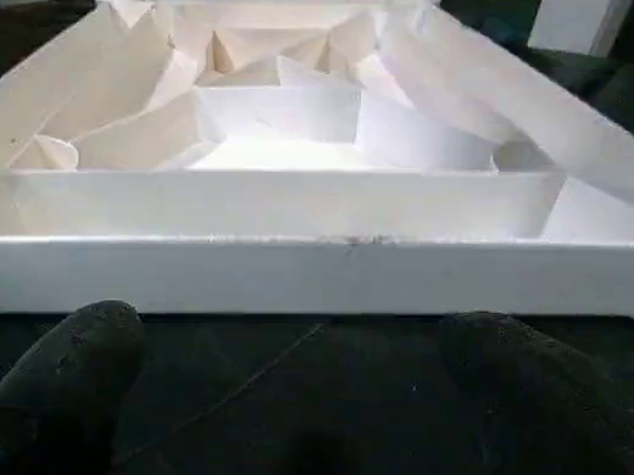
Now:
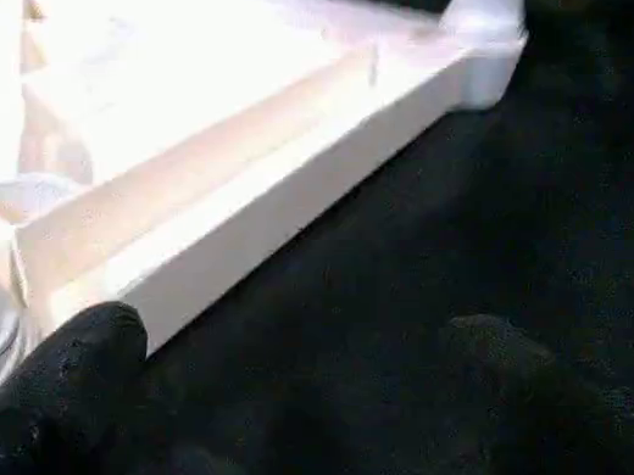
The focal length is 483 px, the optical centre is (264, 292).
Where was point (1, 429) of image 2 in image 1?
on the gripper
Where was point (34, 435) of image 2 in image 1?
on the gripper
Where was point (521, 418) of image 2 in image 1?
on the gripper
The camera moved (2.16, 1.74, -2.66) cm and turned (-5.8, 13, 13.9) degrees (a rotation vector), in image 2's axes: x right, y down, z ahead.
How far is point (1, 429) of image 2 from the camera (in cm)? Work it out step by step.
Match in image 1: it moves with the camera, so can't triangulate
Depth: about 6.3 cm
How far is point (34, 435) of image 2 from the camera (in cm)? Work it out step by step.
Match in image 1: it moves with the camera, so can't triangulate
Depth: about 6.6 cm
